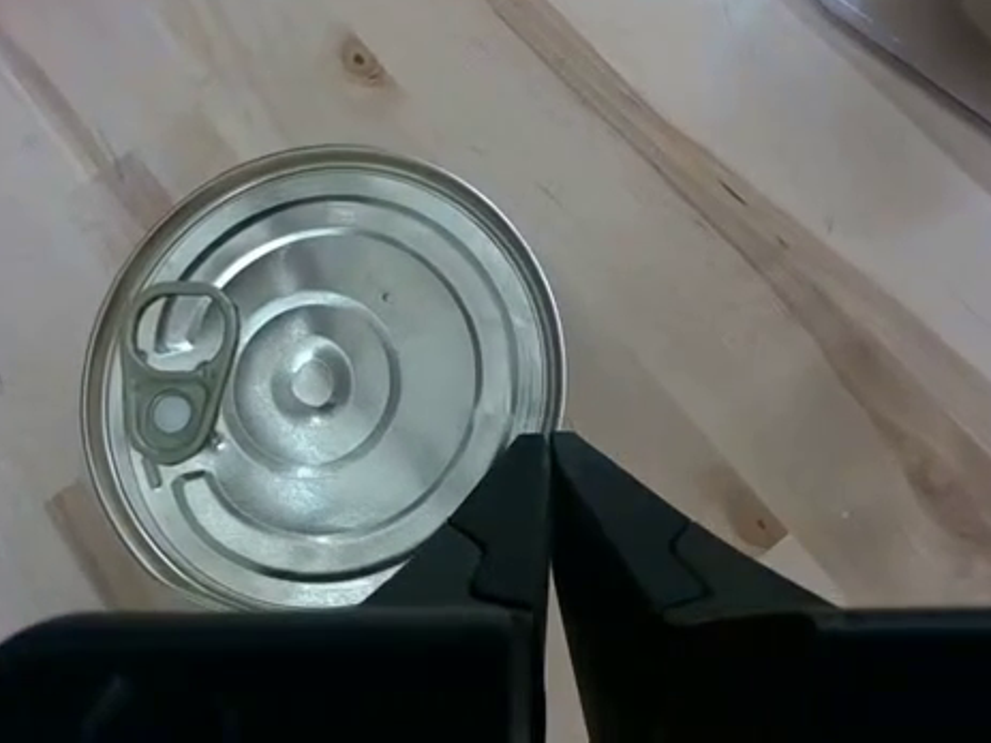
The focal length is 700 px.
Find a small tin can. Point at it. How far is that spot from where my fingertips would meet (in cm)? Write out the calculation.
Where the fingertips would meet: at (560, 469), depth: about 10.9 cm
Small tin can: at (322, 369), depth: about 12.9 cm
Ahead = object depth - fingertip depth = 12.9 - 10.9 = 2.0 cm
Right of the fingertips: about -4.2 cm
Down from the fingertips: about -1.5 cm
Straight-line distance = sqrt(ahead^2 + right^2 + down^2) = sqrt(2.0^2 + (-4.2)^2 + (-1.5)^2) = 4.9 cm
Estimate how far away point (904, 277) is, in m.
0.158
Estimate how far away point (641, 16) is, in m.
0.177
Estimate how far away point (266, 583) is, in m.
0.121
